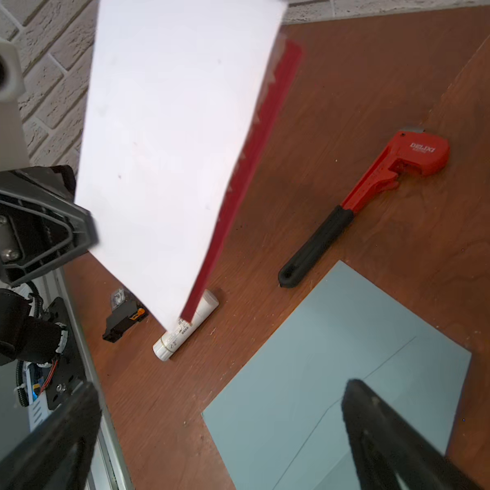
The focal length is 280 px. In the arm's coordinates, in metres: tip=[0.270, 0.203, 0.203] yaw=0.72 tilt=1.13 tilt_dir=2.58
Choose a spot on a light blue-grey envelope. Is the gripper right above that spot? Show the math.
Light blue-grey envelope: at (273, 419)
Spot straight below the gripper: (338, 417)
Offset right in the image ≈ -0.061 m
Offset up in the image ≈ 0.000 m
Image right, in the arm's axes = (cos(yaw), sin(yaw)) = (cos(0.72), sin(0.72)) = (0.752, 0.659)
Image up, in the arm's axes = (-sin(yaw), cos(yaw)) = (-0.659, 0.752)
Move = offset right · image right + offset up · image up = -0.061 · (0.752, 0.659) + 0.000 · (-0.659, 0.752) = (-0.046, -0.040) m
New position = tip + move = (0.270, 0.203) + (-0.046, -0.040) = (0.224, 0.163) m
Distance to move = √((-0.046)² + (-0.040)²) = 0.061 m
Lined up (within 0.02 m)? 0.061 ≥ 0.02, so no
